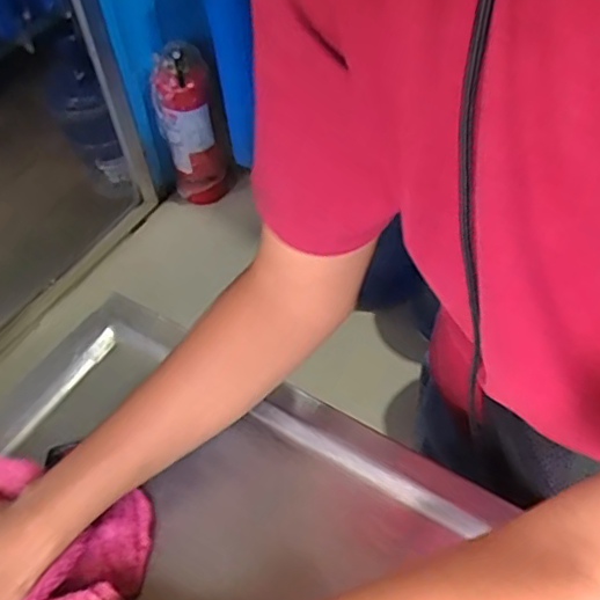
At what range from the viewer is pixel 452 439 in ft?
2.000

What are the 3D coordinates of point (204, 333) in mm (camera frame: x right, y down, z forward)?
(-65, 22, 452)

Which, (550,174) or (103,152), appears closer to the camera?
(550,174)

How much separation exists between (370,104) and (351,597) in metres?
0.236

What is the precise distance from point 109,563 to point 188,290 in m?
1.508

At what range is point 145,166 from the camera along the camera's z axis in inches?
70.41

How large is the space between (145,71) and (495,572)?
1.572 meters

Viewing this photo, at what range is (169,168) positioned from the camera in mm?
1853

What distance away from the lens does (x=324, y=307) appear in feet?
1.437

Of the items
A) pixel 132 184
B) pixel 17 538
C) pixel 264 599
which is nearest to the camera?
pixel 17 538

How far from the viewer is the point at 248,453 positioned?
0.501 meters

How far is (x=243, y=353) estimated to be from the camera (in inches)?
17.46

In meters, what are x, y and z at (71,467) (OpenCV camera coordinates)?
(-0.148, 0.108, 0.433)

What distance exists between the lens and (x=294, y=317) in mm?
435

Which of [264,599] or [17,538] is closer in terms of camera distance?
[17,538]

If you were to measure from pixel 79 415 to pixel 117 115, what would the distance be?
4.127ft

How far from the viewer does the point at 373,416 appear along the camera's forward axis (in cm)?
145.7

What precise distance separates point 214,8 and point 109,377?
113.1 centimetres

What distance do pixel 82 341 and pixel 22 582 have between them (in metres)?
0.202

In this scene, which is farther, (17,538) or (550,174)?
(17,538)

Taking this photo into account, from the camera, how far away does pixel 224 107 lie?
1656 mm

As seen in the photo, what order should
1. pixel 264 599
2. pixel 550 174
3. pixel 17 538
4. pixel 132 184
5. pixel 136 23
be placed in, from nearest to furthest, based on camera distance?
1. pixel 550 174
2. pixel 17 538
3. pixel 264 599
4. pixel 136 23
5. pixel 132 184

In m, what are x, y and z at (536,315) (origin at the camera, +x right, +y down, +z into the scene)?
(0.126, 0.008, 0.356)
